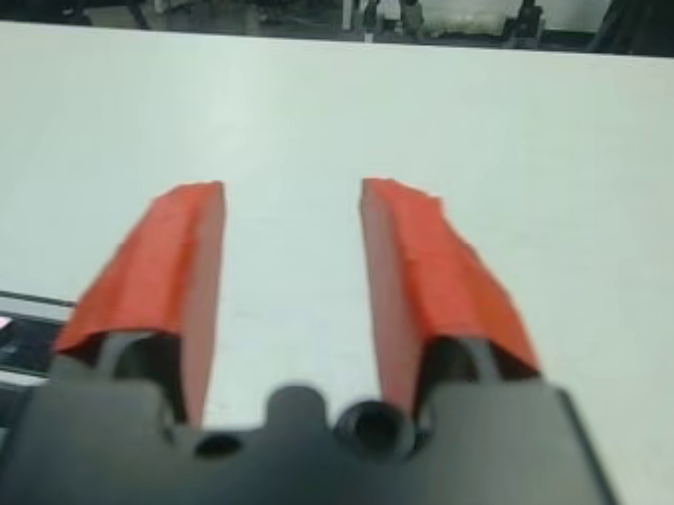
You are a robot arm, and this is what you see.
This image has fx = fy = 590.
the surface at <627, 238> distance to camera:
33 centimeters
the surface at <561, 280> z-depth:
29 centimeters
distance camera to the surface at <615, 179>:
39 centimeters
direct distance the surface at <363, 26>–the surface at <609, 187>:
298 centimeters
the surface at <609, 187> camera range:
38 centimeters
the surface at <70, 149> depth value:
40 centimeters
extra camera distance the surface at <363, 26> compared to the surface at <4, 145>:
272 centimeters
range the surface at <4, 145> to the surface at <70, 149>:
5 centimeters
